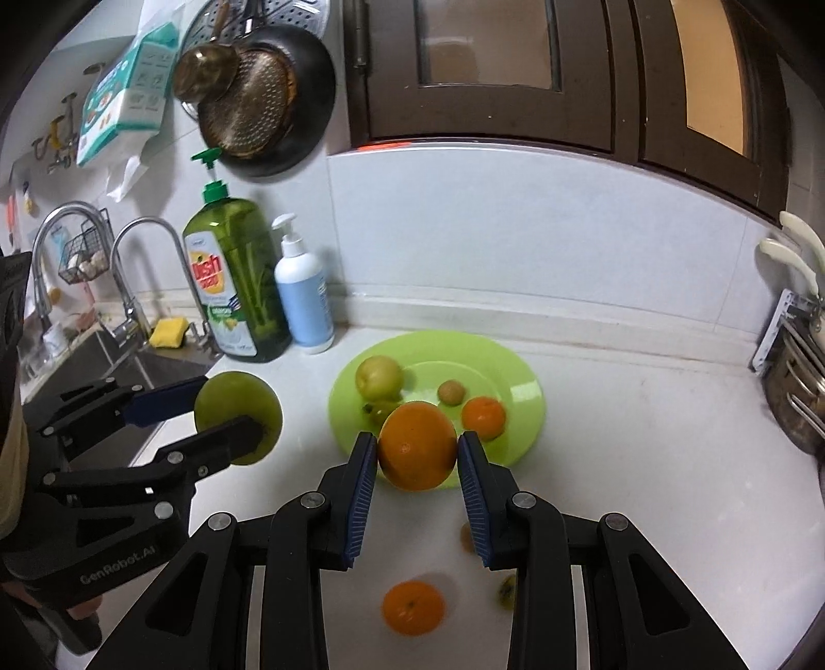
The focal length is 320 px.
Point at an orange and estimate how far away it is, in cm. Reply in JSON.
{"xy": [416, 440], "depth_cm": 11.3}
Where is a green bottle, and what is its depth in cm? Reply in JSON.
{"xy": [227, 240], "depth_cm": 30.3}
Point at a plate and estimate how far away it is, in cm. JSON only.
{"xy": [431, 356], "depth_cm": 38.9}
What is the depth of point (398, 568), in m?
0.201
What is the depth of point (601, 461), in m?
0.260
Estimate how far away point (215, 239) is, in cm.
29.6
